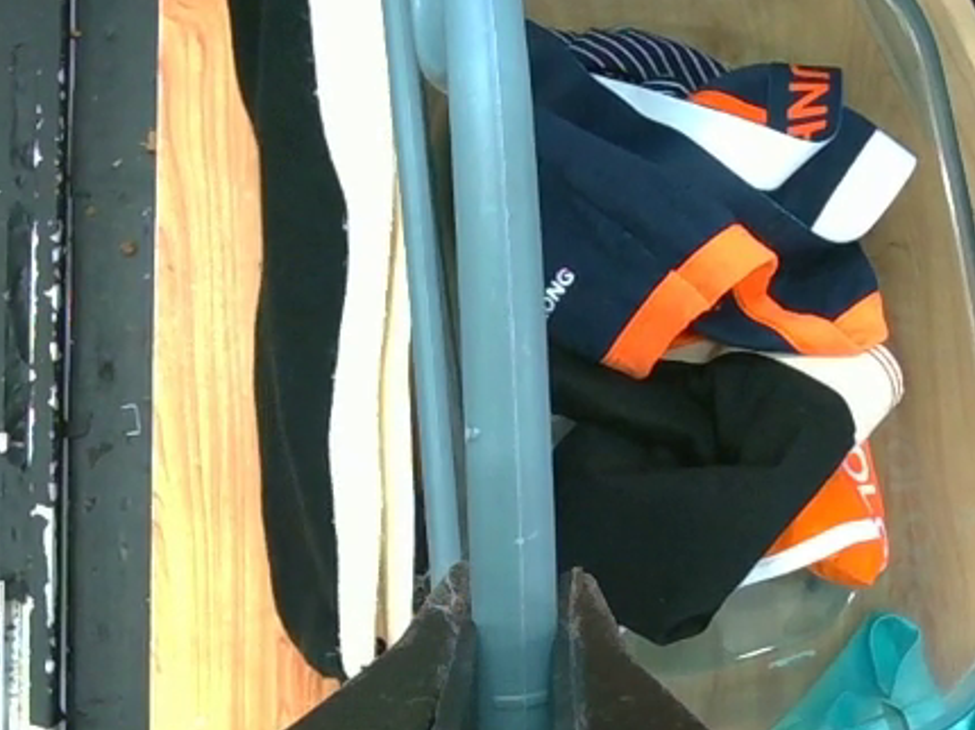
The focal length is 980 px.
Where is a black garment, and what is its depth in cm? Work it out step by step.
Pixel: (699, 454)
Endpoints: (693, 632), (703, 365)
Apparent size = √((703 − 693)² + (632 − 365)²) = 267 px
Real size ≈ 10.9 cm
Distance = focal length × real size ÷ apparent size = 980 × 10.9 ÷ 267 = 40.0 cm
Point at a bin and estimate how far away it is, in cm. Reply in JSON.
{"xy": [806, 1], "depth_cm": 45.0}
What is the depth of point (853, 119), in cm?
41.0
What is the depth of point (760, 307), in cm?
38.3
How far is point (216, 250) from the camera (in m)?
0.426
